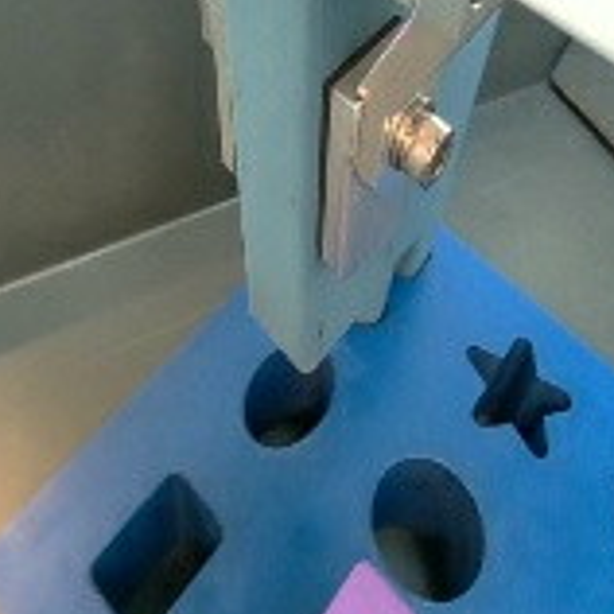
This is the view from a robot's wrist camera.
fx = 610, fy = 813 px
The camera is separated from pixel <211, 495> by 0.22 metres.
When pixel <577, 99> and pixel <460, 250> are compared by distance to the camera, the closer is pixel <460, 250>.
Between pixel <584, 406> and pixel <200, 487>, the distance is 0.16 metres.
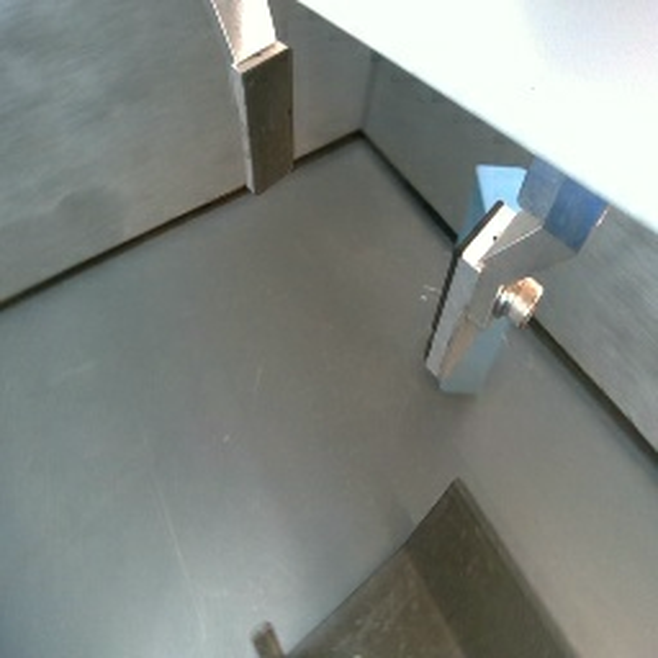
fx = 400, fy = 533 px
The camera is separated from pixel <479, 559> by 0.18 metres.
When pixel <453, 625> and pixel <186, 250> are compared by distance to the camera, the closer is pixel <453, 625>.
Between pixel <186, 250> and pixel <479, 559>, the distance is 0.26 metres.
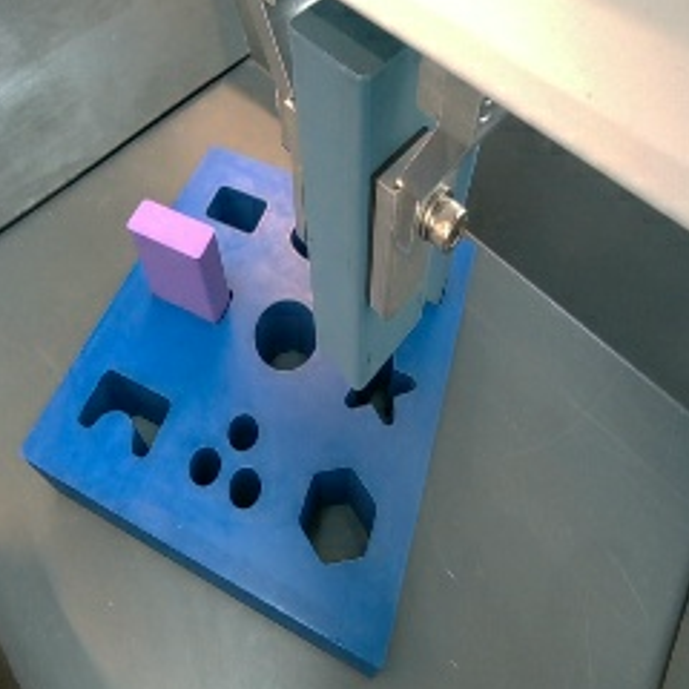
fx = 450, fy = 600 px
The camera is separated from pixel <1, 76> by 0.38 metres.
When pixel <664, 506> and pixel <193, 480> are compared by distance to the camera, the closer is pixel <193, 480>.
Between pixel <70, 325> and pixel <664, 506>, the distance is 0.46 metres.
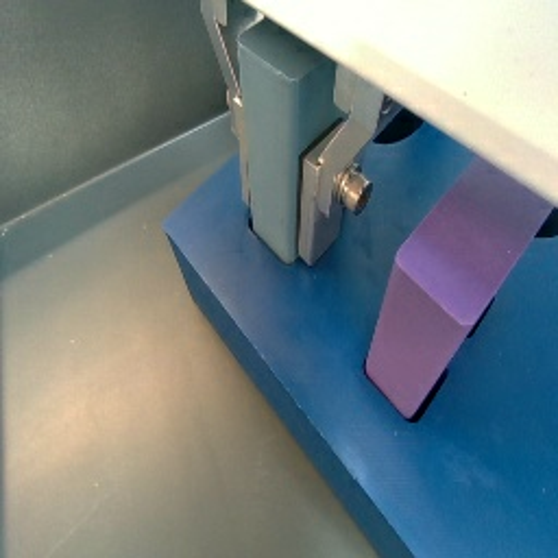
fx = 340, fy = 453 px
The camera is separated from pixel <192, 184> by 0.24 metres.
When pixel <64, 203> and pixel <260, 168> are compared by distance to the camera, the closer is pixel <260, 168>.
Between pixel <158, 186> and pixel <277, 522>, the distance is 0.18 metres.
